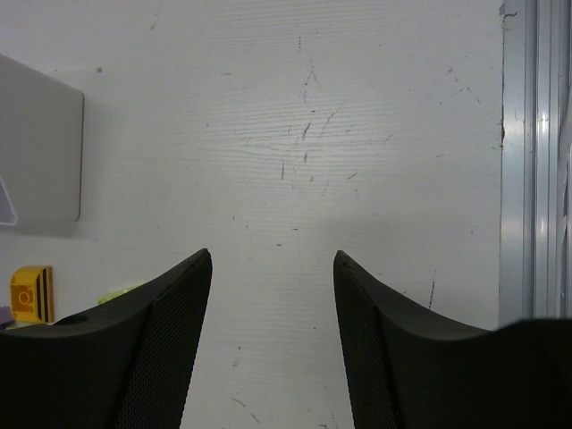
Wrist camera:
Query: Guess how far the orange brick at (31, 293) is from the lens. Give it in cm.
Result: Somewhere near 36.8 centimetres.
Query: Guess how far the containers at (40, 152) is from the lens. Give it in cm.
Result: Somewhere near 32.8 centimetres.
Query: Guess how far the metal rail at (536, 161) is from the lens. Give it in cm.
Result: Somewhere near 28.5 centimetres.
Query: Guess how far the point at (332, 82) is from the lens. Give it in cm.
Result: Somewhere near 31.8 centimetres.
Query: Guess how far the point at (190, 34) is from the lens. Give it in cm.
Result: Somewhere near 34.6 centimetres.
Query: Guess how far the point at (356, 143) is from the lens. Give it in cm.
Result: Somewhere near 31.5 centimetres.
